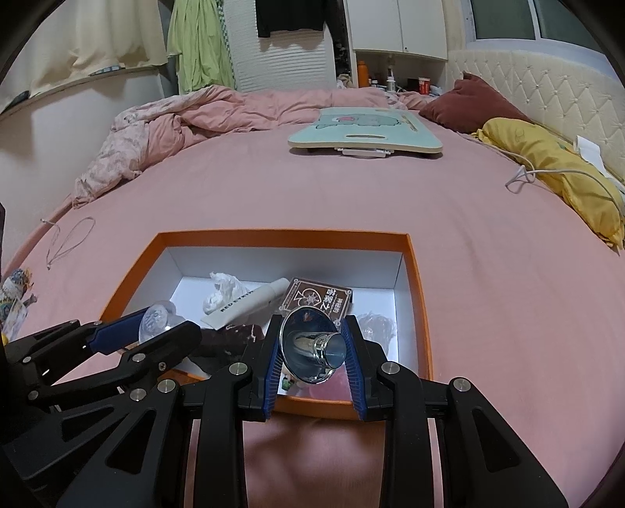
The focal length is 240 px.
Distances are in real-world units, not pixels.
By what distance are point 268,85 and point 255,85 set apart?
8.2 cm

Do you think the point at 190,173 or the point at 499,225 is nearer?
the point at 499,225

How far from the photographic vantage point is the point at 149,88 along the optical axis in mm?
991

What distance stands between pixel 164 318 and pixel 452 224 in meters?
0.327

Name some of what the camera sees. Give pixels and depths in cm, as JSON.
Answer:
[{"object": "shiny metal funnel", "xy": [313, 354], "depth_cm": 9.6}]

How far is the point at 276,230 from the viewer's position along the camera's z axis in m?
0.192

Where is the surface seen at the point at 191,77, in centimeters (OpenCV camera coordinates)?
(-67.9, -104.8, 93.4)

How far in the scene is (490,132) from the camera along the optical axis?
1.739ft

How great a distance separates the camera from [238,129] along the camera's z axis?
2.902ft

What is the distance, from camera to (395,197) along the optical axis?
33.7cm

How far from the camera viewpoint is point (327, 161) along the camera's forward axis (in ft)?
1.568

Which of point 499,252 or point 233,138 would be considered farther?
point 233,138

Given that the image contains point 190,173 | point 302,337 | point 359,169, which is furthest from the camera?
point 190,173

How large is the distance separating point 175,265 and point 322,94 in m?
1.019

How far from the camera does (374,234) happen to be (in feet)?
0.584

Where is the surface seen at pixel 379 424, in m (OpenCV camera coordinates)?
(0.046, 0.109, 0.129)

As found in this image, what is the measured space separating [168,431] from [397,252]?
185 millimetres

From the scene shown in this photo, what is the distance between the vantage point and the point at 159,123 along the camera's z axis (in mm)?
739
